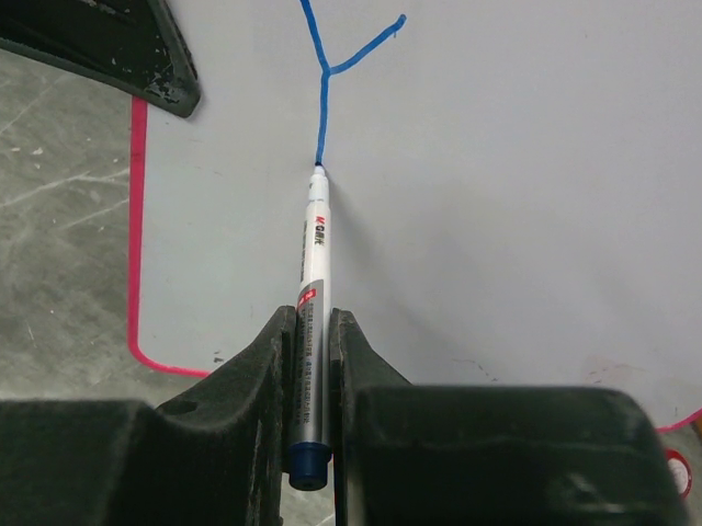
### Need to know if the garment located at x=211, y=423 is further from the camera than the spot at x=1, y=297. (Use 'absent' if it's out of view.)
absent

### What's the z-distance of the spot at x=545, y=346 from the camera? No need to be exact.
32 centimeters.

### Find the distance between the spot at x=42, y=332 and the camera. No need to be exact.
30 centimeters.

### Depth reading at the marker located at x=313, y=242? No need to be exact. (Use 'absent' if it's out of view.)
17 centimeters.

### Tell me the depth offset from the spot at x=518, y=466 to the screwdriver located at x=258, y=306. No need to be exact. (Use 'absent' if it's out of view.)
absent

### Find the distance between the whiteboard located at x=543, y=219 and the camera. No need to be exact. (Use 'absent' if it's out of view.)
24 centimeters.

